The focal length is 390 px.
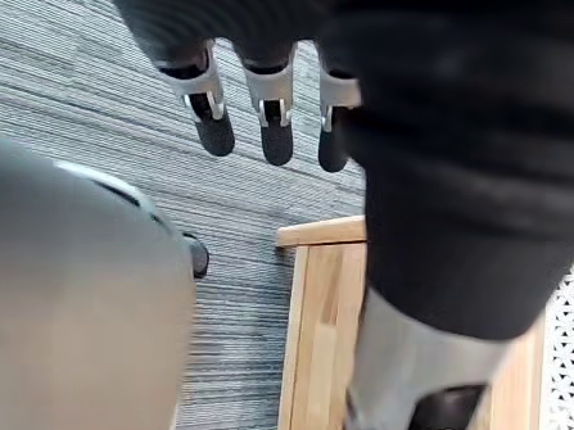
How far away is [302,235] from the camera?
0.598 metres

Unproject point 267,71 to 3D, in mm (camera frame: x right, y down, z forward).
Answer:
(-7, -52, 144)

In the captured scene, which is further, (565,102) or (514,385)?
(514,385)

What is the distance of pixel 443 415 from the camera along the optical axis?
5.8cm

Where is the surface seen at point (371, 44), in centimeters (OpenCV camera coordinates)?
(0.9, -1.9, 4.3)

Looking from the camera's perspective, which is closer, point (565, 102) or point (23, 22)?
point (565, 102)

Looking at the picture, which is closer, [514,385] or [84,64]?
[514,385]

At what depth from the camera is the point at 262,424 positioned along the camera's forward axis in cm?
64.1

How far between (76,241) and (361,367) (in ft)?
0.191

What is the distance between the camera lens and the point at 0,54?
1.675ft

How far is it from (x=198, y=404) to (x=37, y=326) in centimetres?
59.8

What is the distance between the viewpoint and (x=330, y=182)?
2.438ft

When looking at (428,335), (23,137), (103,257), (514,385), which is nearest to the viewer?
(428,335)

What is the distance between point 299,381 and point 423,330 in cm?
53.5

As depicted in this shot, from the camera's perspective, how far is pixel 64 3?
54.9 cm

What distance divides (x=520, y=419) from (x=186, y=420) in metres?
0.473

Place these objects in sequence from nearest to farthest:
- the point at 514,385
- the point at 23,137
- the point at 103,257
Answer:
the point at 103,257 → the point at 514,385 → the point at 23,137

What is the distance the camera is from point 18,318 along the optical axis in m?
0.068

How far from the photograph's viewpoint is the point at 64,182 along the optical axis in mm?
80

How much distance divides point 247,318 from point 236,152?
10.93 inches

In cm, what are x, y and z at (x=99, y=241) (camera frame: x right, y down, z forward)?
(-3.8, 0.6, 8.0)

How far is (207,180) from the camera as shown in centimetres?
62.5

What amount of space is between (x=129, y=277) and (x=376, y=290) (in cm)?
5.1
